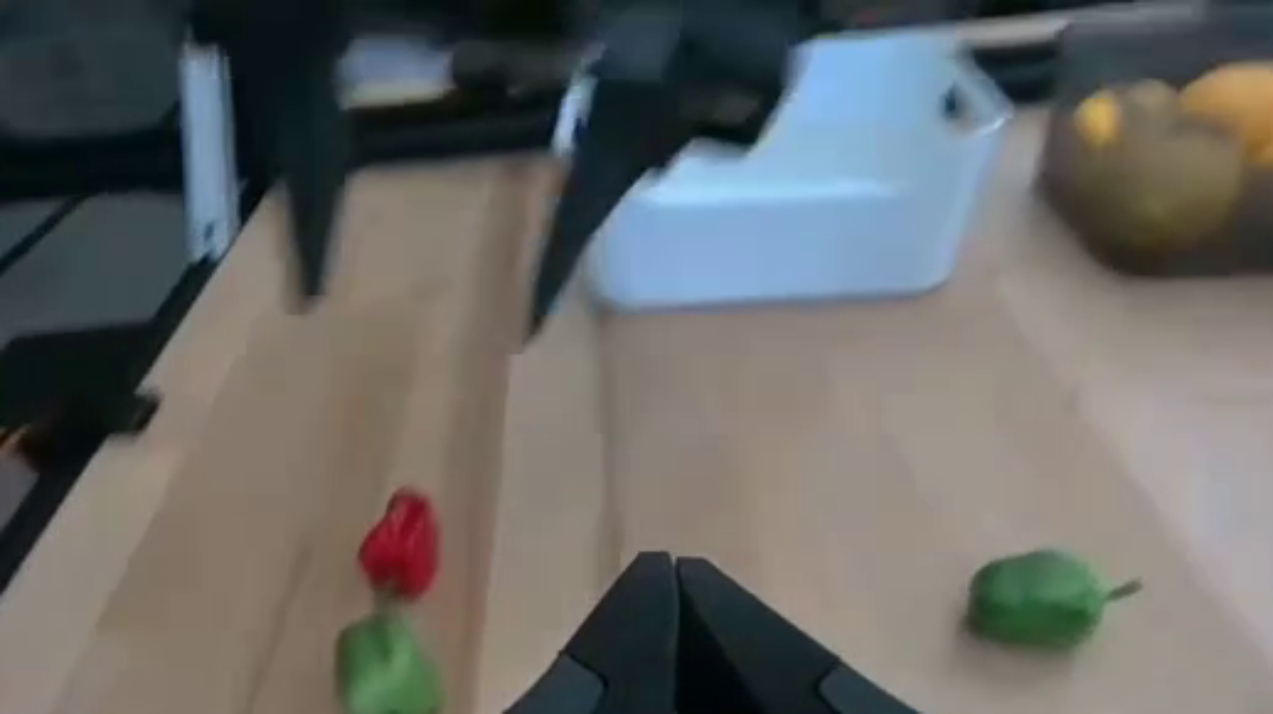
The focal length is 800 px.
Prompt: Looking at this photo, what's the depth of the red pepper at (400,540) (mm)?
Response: From where the picture was taken, the red pepper at (400,540) is about 268 millimeters away.

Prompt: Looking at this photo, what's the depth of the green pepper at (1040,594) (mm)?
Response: From where the picture was taken, the green pepper at (1040,594) is about 231 millimeters away.

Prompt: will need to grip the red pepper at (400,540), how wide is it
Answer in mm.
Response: The red pepper at (400,540) is roughly 26 millimeters across.

